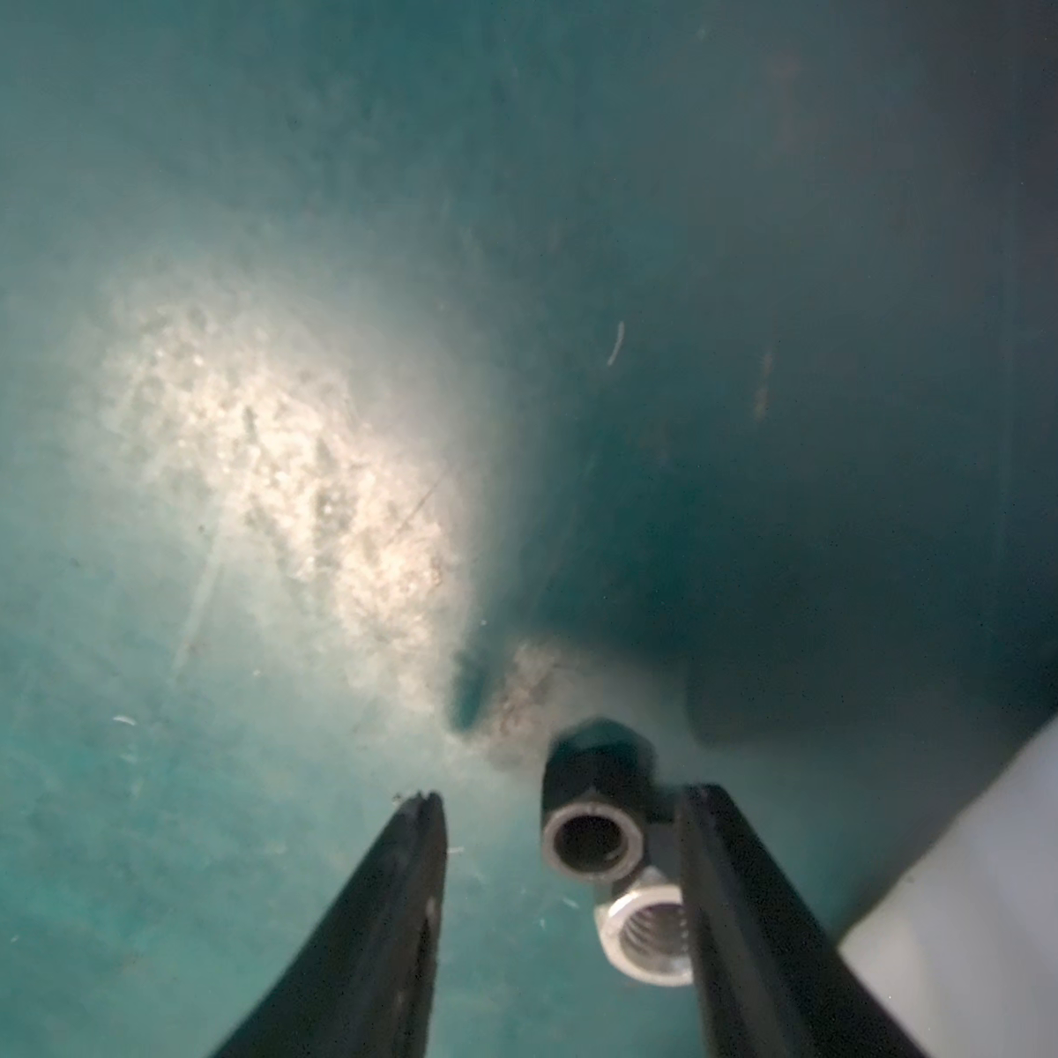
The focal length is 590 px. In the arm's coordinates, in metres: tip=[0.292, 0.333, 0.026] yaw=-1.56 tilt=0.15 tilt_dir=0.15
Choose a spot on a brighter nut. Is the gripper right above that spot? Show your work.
Brighter nut: at (649, 924)
Spot straight below the gripper: (547, 832)
Gap right in the picture ~ 0.018 m
Gap up in the picture ~ -0.021 m
Picture right, in the arm's axes = (cos(yaw), sin(yaw)) = (cos(-1.56), sin(-1.56)) = (0.011, -1.000)
Picture up, in the arm's axes = (-sin(yaw), cos(yaw)) = (1.000, 0.011)
Move = gap right * picture right + gap up * picture up = 0.018 * (0.011, -1.000) + (-0.021) * (1.000, 0.011) = (-0.021, -0.018) m
New position = tip + move = (0.292, 0.333) + (-0.021, -0.018) = (0.271, 0.315) m
Length of the move = sqrt((-0.021)**2 + (-0.018)**2) = 0.028 m
Lined up (within 0.02 m)? 0.028 >= 0.02, so no
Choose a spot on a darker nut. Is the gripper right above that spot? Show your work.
Darker nut: at (593, 834)
Spot straight below the gripper: (547, 832)
Gap right in the picture ~ 0.008 m
Gap up in the picture ~ -0.004 m
Picture right, in the arm's axes = (cos(yaw), sin(yaw)) = (cos(-1.56), sin(-1.56)) = (0.011, -1.000)
Picture up, in the arm's axes = (-sin(yaw), cos(yaw)) = (1.000, 0.011)
Move = gap right * picture right + gap up * picture up = 0.008 * (0.011, -1.000) + (-0.004) * (1.000, 0.011) = (-0.004, -0.008) m
New position = tip + move = (0.292, 0.333) + (-0.004, -0.008) = (0.288, 0.325) m
Length of the move = sqrt((-0.004)**2 + (-0.008)**2) = 0.009 m
Lined up (within 0.02 m)? 0.009 < 0.02, so yes
